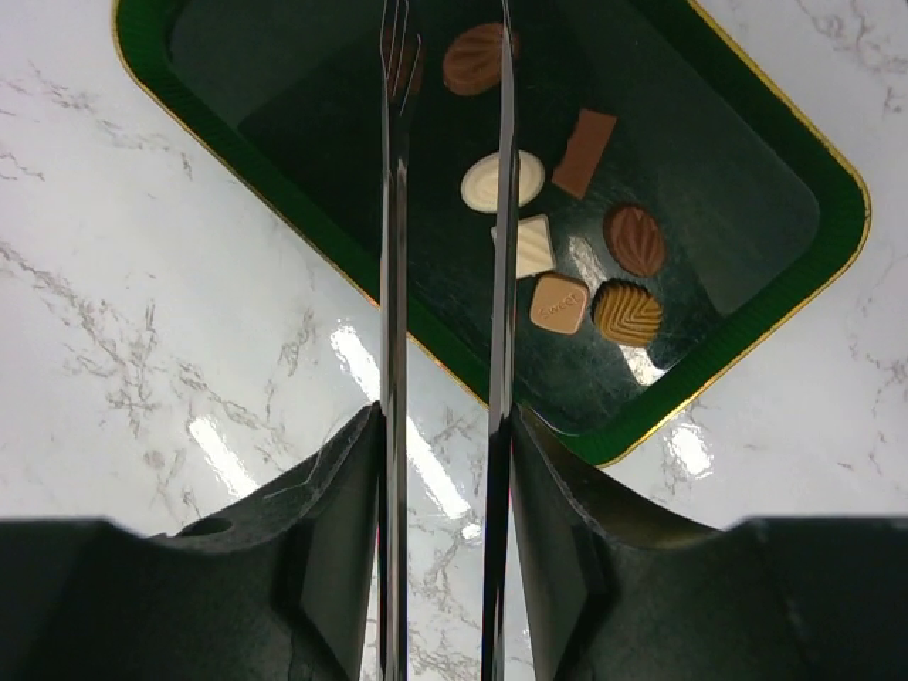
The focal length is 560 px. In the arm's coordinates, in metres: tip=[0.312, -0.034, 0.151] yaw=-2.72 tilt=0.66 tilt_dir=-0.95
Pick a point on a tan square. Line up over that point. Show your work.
Tan square: pixel (562, 297)
Where the gripper would land: (487, 324)
Offset right in the picture ≈ 0.036 m
Offset up in the picture ≈ 0.017 m
Picture right, in the arm's axes = (cos(yaw), sin(yaw)) = (cos(-2.72), sin(-2.72)) = (-0.912, -0.409)
Picture up, in the arm's axes = (-sin(yaw), cos(yaw)) = (0.409, -0.912)
Move = offset right × picture right + offset up × picture up = 0.036 × (-0.912, -0.409) + 0.017 × (0.409, -0.912) = (-0.026, -0.030) m
Target = tip + move = (0.312, -0.034) + (-0.026, -0.030) = (0.286, -0.064) m
Length of the move = √((-0.026)² + (-0.030)²) = 0.040 m
Lined up already (within 0.02 m)? 0.040 ≥ 0.02, so no
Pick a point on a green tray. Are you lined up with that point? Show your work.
Green tray: pixel (761, 209)
Where the gripper would land: (487, 324)
Offset right in the picture ≈ 0.123 m
Offset up in the picture ≈ 0.057 m
Picture right, in the arm's axes = (cos(yaw), sin(yaw)) = (cos(-2.72), sin(-2.72)) = (-0.912, -0.409)
Picture up, in the arm's axes = (-sin(yaw), cos(yaw)) = (0.409, -0.912)
Move = offset right × picture right + offset up × picture up = 0.123 × (-0.912, -0.409) + 0.057 × (0.409, -0.912) = (-0.089, -0.102) m
Target = tip + move = (0.312, -0.034) + (-0.089, -0.102) = (0.223, -0.136) m
Length of the move = √((-0.089)² + (-0.102)²) = 0.135 m
Lined up (within 0.02 m)? 0.135 ≥ 0.02, so no
